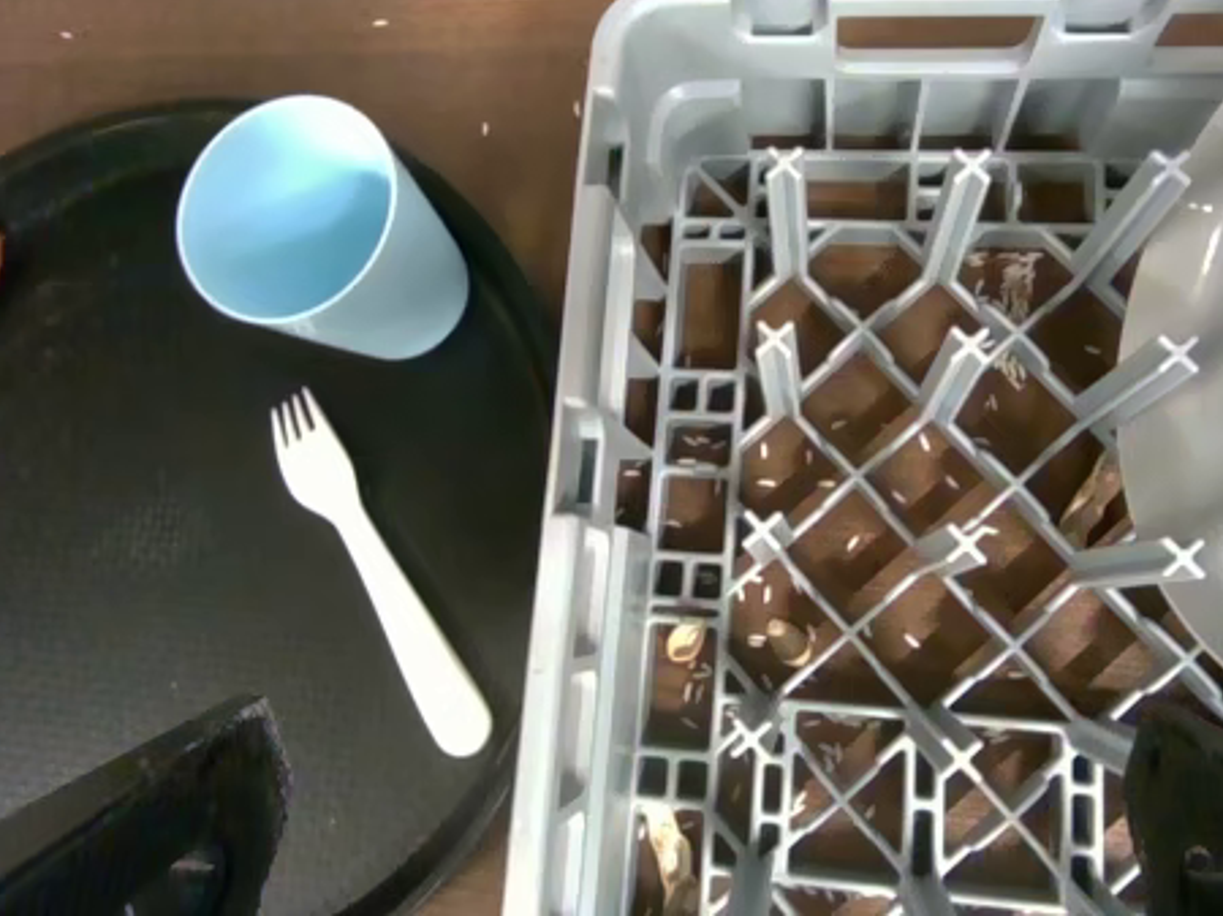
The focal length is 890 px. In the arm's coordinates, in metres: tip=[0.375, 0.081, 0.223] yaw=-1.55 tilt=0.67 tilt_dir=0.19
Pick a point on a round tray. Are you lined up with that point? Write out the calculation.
Round tray: pixel (93, 580)
Going straight down, the gripper lands at: (778, 669)
Error right in the picture ≈ -0.276 m
Error up in the picture ≈ 0.030 m
Picture right, in the arm's axes = (cos(yaw), sin(yaw)) = (cos(-1.55), sin(-1.55)) = (0.021, -1.000)
Picture up, in the arm's axes = (-sin(yaw), cos(yaw)) = (1.000, 0.021)
Move = error right * picture right + error up * picture up = -0.276 * (0.021, -1.000) + 0.030 * (1.000, 0.021) = (0.024, 0.277) m
Goal = tip + move = (0.375, 0.081) + (0.024, 0.277) = (0.399, 0.358) m
Length of the move = sqrt(0.024^2 + 0.277^2) = 0.278 m
Lined up (within 0.02 m)? 0.278 >= 0.02, so no
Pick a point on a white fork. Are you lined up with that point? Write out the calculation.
White fork: pixel (316, 468)
Going straight down, the gripper lands at: (778, 669)
Error right in the picture ≈ -0.177 m
Error up in the picture ≈ 0.073 m
Picture right, in the arm's axes = (cos(yaw), sin(yaw)) = (cos(-1.55), sin(-1.55)) = (0.021, -1.000)
Picture up, in the arm's axes = (-sin(yaw), cos(yaw)) = (1.000, 0.021)
Move = error right * picture right + error up * picture up = -0.177 * (0.021, -1.000) + 0.073 * (1.000, 0.021) = (0.069, 0.179) m
Goal = tip + move = (0.375, 0.081) + (0.069, 0.179) = (0.444, 0.260) m
Length of the move = sqrt(0.069^2 + 0.179^2) = 0.192 m
Lined up (within 0.02 m)? 0.192 >= 0.02, so no
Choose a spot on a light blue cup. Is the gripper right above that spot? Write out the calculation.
Light blue cup: pixel (316, 248)
Going straight down, the gripper lands at: (778, 669)
Error right in the picture ≈ -0.168 m
Error up in the picture ≈ 0.151 m
Picture right, in the arm's axes = (cos(yaw), sin(yaw)) = (cos(-1.55), sin(-1.55)) = (0.021, -1.000)
Picture up, in the arm's axes = (-sin(yaw), cos(yaw)) = (1.000, 0.021)
Move = error right * picture right + error up * picture up = -0.168 * (0.021, -1.000) + 0.151 * (1.000, 0.021) = (0.147, 0.171) m
Goal = tip + move = (0.375, 0.081) + (0.147, 0.171) = (0.522, 0.252) m
Length of the move = sqrt(0.147^2 + 0.171^2) = 0.225 m
Lined up (within 0.02 m)? 0.225 >= 0.02, so no
